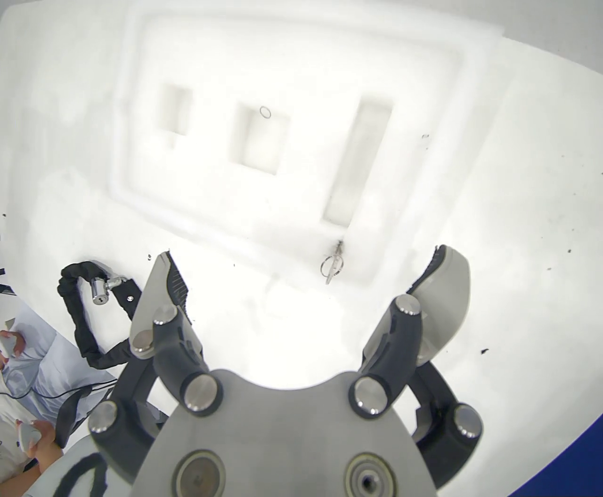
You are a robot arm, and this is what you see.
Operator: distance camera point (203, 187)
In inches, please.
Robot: About 8.4 inches
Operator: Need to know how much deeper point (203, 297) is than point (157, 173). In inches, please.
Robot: About 2.7 inches
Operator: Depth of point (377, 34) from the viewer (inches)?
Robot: About 5.7 inches
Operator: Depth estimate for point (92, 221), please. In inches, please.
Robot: About 12.8 inches
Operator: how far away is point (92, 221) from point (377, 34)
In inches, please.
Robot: About 16.5 inches
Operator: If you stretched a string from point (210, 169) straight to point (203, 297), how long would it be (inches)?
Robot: About 6.6 inches
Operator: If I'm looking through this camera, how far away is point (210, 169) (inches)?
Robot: About 8.2 inches
